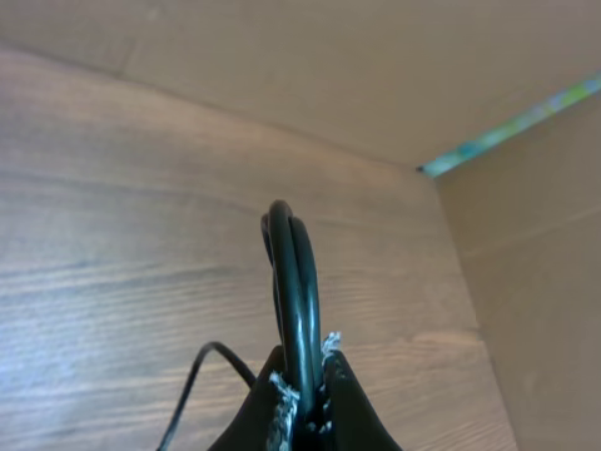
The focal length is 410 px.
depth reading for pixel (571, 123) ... 76 cm
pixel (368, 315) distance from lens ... 66 cm
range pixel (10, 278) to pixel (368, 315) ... 48 cm
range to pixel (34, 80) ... 47 cm
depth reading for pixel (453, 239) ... 94 cm
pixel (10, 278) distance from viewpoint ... 38 cm
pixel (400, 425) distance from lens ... 61 cm
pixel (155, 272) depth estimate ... 47 cm
